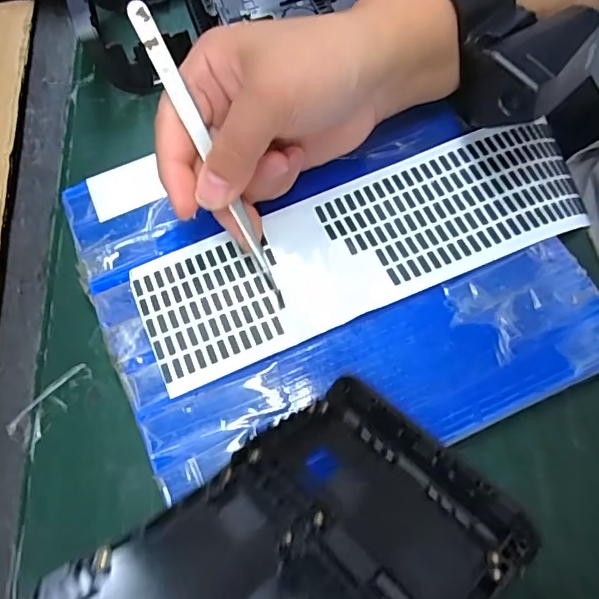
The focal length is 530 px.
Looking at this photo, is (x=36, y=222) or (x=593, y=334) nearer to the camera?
(x=593, y=334)

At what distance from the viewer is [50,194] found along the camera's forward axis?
0.909ft

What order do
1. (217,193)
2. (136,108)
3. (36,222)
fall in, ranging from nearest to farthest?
(217,193) < (36,222) < (136,108)

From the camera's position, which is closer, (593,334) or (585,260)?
(593,334)

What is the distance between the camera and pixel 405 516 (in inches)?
6.37

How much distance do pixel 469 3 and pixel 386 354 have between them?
15.6 centimetres

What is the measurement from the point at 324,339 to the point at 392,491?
0.255ft

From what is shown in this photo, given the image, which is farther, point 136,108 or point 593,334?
point 136,108

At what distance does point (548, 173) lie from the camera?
0.264m

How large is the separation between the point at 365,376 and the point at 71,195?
0.174m

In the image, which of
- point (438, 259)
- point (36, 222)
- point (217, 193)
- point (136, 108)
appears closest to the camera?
point (217, 193)

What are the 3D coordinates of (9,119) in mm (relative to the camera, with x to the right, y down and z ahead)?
(-160, -99, 277)

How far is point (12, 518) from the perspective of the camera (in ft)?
0.710

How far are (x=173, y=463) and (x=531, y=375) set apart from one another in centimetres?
15.0

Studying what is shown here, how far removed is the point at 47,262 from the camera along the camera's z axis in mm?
258

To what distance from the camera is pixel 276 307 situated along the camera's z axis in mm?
235

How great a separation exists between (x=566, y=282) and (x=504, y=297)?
0.028 meters

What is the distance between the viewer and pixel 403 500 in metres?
0.166

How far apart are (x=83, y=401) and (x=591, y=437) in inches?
8.48

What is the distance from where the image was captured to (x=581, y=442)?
223mm

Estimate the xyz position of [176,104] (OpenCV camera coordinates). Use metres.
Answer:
(-0.052, -0.083, 0.216)

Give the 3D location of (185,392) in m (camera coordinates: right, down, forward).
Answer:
(-0.048, 0.039, 0.221)

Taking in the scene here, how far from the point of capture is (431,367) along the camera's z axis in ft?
0.742
